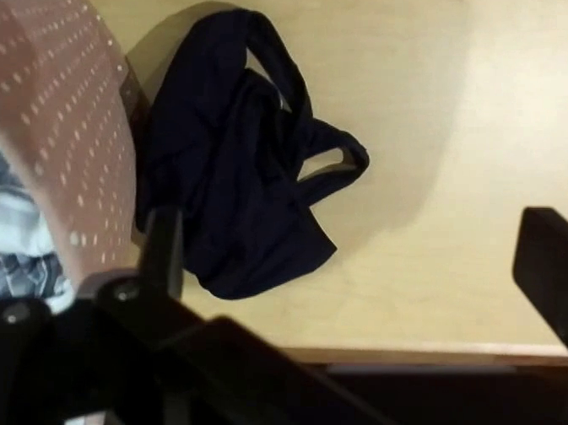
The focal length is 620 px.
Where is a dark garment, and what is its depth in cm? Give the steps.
Pixel: (227, 146)
Edge pixels: (167, 74), (312, 269)
Span in pixels = √((312 - 167)² + (269 - 74)²) = 243 px
True span ≈ 25.4 cm
Depth = focal length · true span / span in pixels = 620 · 25.4 / 243 = 64.8 cm
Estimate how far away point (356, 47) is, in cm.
68.0
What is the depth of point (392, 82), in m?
0.697
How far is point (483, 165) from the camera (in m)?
0.740
